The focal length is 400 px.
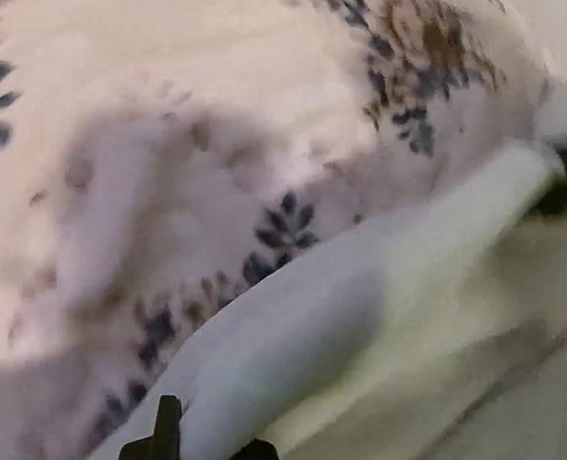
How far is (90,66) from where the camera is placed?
270mm

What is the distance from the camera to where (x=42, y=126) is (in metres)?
0.247

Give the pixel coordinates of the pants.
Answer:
(354, 316)

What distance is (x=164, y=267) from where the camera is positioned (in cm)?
24.6

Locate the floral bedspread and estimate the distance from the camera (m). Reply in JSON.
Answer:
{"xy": [126, 88], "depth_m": 0.273}

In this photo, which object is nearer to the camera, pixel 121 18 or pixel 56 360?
pixel 56 360

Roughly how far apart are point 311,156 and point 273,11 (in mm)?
155

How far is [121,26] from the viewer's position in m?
0.286

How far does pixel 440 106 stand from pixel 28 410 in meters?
0.424

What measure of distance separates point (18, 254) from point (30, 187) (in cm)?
4.8

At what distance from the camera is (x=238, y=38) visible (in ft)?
1.034

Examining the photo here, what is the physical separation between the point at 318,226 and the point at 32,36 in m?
0.281

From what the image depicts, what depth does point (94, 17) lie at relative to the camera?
28.2 centimetres

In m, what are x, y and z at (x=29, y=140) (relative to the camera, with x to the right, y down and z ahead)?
(-0.176, -0.073, 0.242)

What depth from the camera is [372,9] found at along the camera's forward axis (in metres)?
0.382

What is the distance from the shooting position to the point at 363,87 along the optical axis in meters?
0.339

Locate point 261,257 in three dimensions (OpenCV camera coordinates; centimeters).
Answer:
(-1.5, 1.8, 26.5)

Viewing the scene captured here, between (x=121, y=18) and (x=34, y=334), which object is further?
(x=121, y=18)
